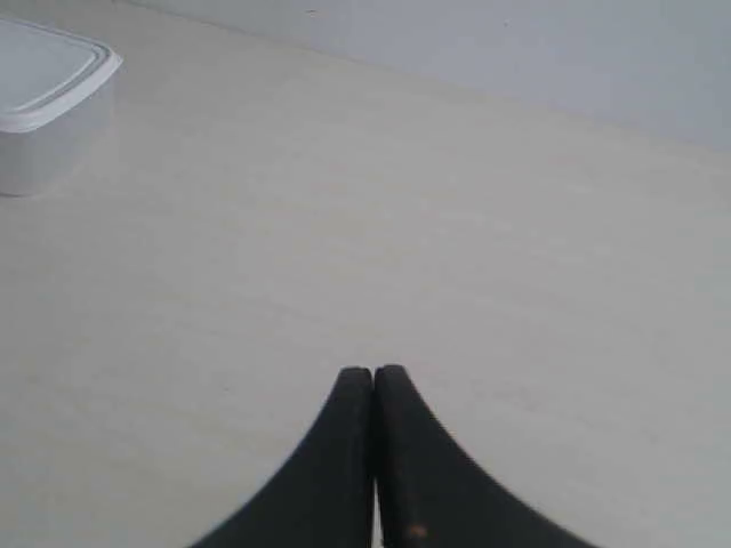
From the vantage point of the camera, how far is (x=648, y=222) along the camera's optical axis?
511 mm

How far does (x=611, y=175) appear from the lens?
56.7cm

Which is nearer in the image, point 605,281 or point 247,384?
point 247,384

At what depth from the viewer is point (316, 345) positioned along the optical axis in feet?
1.071

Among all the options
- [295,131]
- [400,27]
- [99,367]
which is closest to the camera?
[99,367]

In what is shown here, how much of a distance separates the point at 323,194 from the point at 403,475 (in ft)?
1.221

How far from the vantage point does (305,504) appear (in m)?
0.070

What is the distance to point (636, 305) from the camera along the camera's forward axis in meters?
0.415

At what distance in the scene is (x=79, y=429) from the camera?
261mm

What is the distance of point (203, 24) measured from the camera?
2.091ft

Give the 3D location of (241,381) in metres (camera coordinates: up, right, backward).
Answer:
(-0.069, -0.065, -0.298)

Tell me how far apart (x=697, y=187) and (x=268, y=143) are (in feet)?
1.437

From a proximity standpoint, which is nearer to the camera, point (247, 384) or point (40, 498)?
point (40, 498)

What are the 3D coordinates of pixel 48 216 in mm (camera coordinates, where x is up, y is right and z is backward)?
(22, -200, -360)

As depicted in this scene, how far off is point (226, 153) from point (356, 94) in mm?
190

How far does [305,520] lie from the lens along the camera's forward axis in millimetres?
66

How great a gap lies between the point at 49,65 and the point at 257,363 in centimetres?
25.7

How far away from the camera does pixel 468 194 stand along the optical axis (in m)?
0.483

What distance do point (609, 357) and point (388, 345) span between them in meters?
0.148

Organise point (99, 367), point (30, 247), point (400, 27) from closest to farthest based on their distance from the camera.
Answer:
point (99, 367) → point (30, 247) → point (400, 27)

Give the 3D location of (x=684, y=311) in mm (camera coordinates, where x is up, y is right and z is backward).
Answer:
(-44, 239, -423)

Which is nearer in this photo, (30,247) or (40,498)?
(40,498)

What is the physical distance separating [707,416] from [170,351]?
1.051 ft
